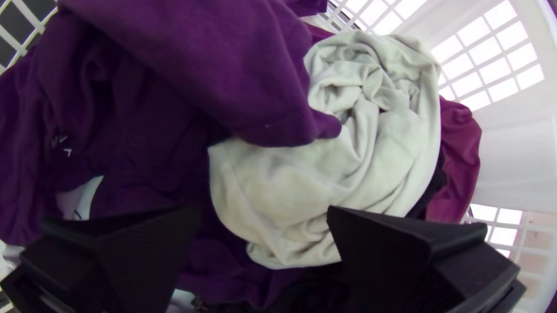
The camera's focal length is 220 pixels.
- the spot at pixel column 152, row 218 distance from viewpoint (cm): 6.1
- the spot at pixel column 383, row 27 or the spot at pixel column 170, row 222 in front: spot at pixel column 170, row 222
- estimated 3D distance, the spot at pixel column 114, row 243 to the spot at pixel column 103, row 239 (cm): 0.5
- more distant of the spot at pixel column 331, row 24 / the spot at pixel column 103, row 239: spot at pixel column 331, row 24
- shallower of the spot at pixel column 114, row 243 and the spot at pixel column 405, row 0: spot at pixel column 114, row 243
